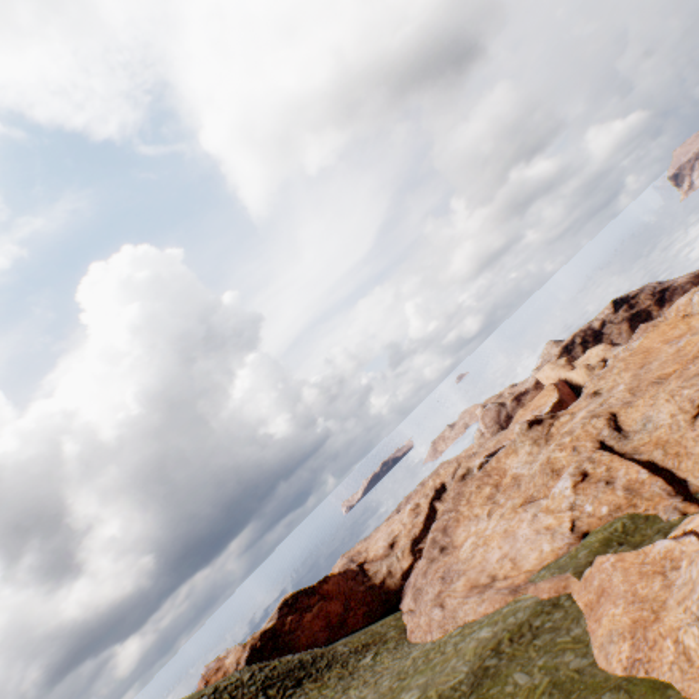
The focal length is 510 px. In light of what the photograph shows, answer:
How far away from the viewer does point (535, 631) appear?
24082 mm

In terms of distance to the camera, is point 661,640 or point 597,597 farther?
point 597,597

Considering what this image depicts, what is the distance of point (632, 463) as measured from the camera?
114 feet

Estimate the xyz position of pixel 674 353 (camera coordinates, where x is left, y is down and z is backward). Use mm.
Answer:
(-29227, 499, -46295)

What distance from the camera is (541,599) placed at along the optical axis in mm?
27210

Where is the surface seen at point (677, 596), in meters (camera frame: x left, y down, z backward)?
(-11.37, 8.60, -17.69)

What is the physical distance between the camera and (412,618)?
40.0 m

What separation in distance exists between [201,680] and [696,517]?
58.3m

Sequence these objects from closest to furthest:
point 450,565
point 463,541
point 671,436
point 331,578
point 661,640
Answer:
point 661,640
point 671,436
point 450,565
point 463,541
point 331,578

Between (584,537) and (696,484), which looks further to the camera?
(584,537)

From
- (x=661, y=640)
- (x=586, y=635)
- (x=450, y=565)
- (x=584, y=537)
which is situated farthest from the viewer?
(x=450, y=565)

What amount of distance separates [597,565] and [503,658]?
6.25m

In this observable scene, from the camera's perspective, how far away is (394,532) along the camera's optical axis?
7839cm

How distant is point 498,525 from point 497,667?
21143 millimetres

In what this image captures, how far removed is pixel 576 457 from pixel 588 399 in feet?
58.6

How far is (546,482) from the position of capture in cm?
4266

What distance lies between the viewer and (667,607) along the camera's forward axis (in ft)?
58.9

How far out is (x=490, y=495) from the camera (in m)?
55.2

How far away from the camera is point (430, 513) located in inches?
2878

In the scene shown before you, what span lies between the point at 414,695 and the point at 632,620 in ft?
39.0

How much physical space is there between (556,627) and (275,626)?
37757 millimetres

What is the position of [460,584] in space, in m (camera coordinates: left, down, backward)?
(-8.35, 17.80, -38.15)

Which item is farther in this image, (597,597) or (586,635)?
(597,597)
